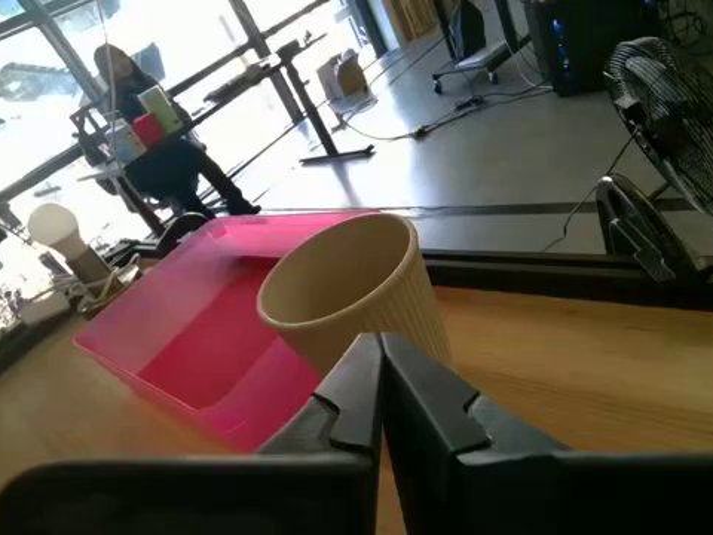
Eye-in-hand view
end effector lateral offset to the beige cup:
Left 0.3 inches.
the beige cup forward separation from the fingertips along the tool axis:
6.0 inches.
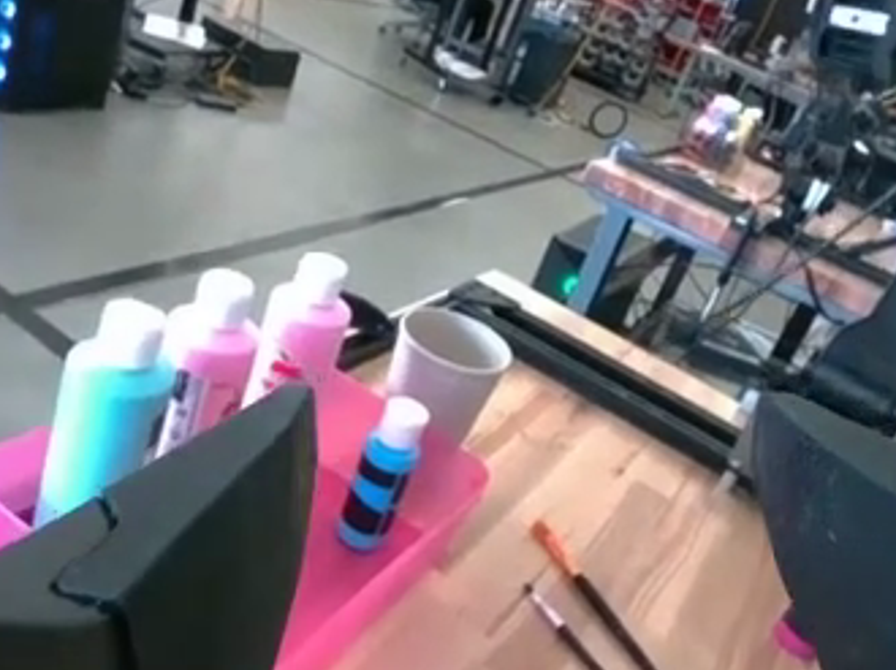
end effector lateral offset to the tall teal bottle at column 112, row 391:
Left 6.5 inches.
the tall pink bottle at column 305, row 321 forward separation from the fingertips along the tool axis:
15.0 inches.
